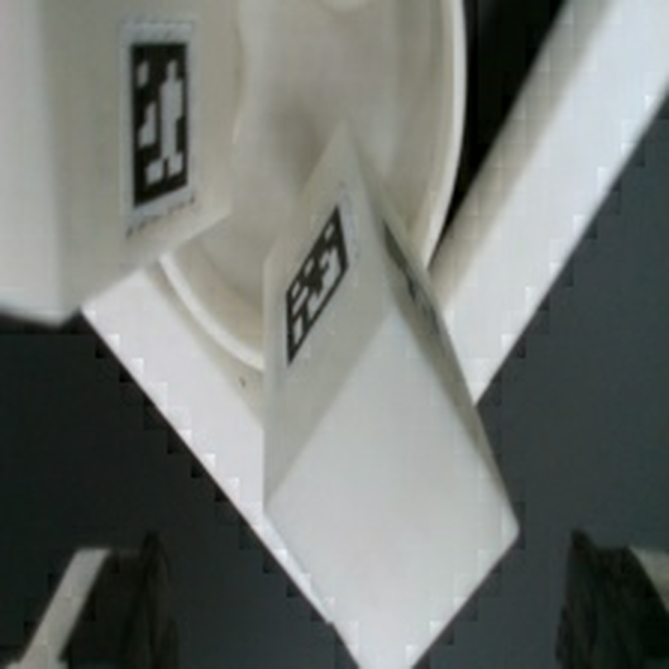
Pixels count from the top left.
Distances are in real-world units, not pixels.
(1) How far do you reckon pixel (279, 350) is from pixel (368, 479)?
Solution: 1.4 inches
(2) Pixel (333, 40) further away than pixel (371, 527)? Answer yes or no.
Solution: yes
(3) Distance of pixel (43, 401) from camera < 17 inches? Answer yes or no.
Solution: yes
(4) How far from the camera would you say pixel (368, 479) is?
Solution: 3.5 inches
(5) Nearer to camera: pixel (231, 542), or pixel (97, 97)?
Solution: pixel (97, 97)
